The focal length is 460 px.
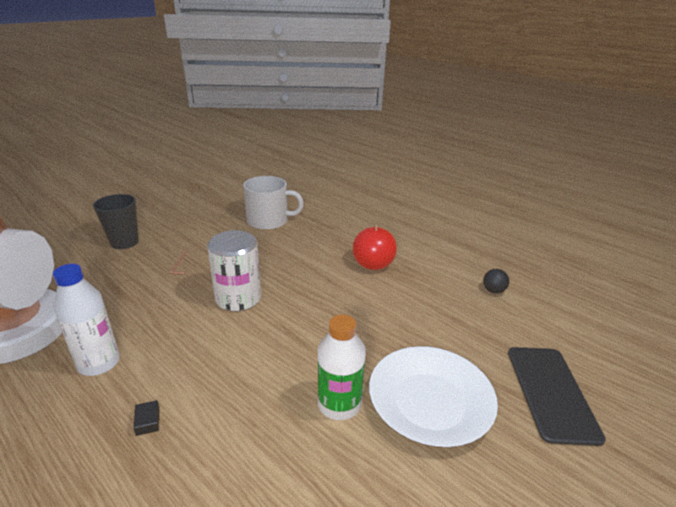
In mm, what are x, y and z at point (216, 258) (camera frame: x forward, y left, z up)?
(672, 178, -8)

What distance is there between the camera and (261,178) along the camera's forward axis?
0.981 m

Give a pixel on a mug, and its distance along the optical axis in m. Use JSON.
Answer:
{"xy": [269, 203], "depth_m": 0.923}

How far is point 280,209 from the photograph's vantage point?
3.096ft

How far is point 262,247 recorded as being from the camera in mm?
891

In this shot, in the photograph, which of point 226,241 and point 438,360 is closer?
point 438,360

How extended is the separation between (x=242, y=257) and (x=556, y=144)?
1214 millimetres

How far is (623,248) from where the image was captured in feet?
3.029

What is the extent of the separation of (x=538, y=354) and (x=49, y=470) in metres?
0.621

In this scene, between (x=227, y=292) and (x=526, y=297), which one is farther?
(x=526, y=297)

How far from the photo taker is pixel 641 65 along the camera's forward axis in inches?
82.55

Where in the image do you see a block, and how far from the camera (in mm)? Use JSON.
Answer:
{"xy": [146, 417], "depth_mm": 532}

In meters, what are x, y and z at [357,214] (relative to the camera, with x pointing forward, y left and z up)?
(1.021, -0.044, 0.088)

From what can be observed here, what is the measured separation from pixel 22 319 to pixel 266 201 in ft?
1.492

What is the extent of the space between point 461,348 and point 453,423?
0.140 m

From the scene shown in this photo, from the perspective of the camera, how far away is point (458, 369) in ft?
2.005

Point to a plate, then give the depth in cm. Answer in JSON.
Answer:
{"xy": [433, 396], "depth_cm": 58.4}

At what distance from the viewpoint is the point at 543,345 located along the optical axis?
26.60 inches

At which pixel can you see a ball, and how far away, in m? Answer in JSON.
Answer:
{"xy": [496, 280], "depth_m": 0.755}

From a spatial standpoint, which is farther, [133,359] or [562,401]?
[133,359]

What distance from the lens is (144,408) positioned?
0.543m
